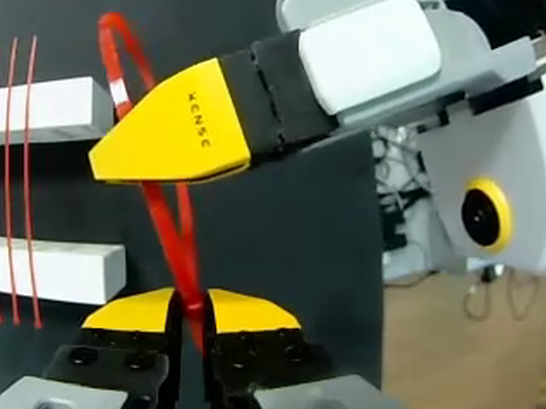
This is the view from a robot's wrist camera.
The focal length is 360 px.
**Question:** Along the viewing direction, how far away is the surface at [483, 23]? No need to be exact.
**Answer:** about 11 centimeters

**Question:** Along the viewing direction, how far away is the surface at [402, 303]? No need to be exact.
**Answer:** about 142 centimeters

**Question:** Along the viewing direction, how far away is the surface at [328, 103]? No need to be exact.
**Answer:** about 8 centimeters

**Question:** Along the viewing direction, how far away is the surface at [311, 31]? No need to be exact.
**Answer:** about 8 centimeters

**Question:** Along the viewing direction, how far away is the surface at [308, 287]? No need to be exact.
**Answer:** about 56 centimeters

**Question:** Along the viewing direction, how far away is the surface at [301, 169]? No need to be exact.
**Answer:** about 55 centimeters

